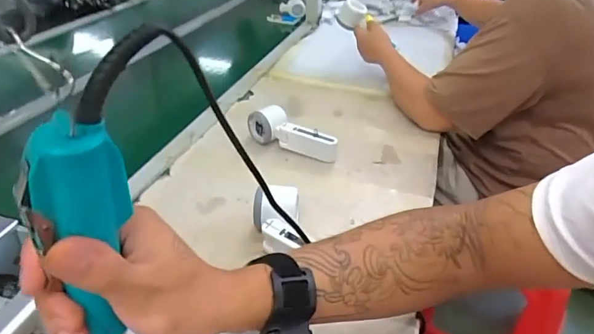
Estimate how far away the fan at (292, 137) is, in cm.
73.1
